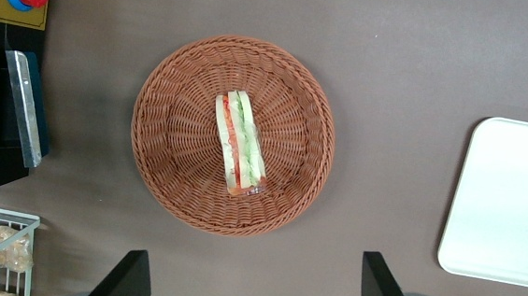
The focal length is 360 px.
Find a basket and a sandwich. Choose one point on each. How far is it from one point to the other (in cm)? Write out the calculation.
Basket: at (176, 144), depth ≈ 56.8 cm
Sandwich: at (238, 134), depth ≈ 48.6 cm
Gap across the image ≈ 11.0 cm
Depth gap = 56.8 - 48.6 = 8.2 cm
Straight-line distance = sqrt(gap across the image^2 + depth gap^2) = sqrt(11.0^2 + 8.2^2) = 13.7 cm
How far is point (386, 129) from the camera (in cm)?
56.0
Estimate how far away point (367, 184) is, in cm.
58.0
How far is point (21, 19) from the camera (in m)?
0.492
